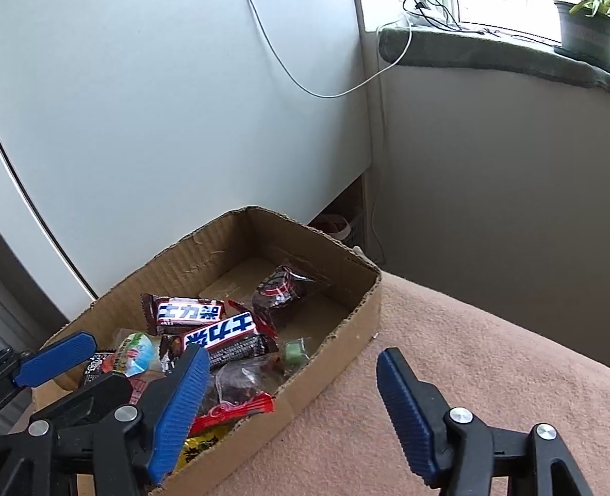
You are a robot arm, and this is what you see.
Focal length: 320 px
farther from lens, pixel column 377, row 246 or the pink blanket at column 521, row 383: pixel column 377, row 246
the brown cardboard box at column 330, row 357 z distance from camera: 18.6 centimetres
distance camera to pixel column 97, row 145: 25.0 centimetres
